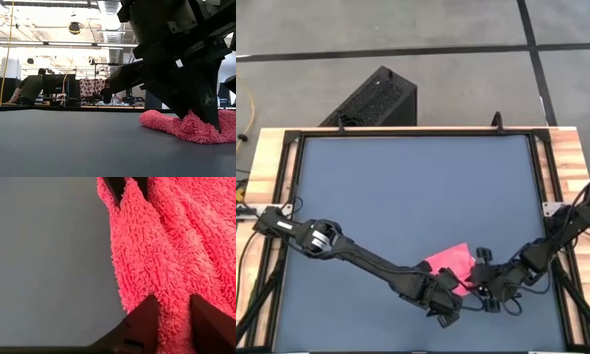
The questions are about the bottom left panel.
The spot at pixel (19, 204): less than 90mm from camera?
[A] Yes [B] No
[B]
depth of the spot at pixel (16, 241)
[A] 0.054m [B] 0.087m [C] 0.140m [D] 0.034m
[C]
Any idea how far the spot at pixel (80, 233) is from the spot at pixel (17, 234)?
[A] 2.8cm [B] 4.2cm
[B]
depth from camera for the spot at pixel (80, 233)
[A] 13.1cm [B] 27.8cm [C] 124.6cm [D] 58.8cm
[A]
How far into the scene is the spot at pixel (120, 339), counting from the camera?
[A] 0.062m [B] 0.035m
[A]
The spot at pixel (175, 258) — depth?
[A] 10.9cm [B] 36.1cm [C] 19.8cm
[A]
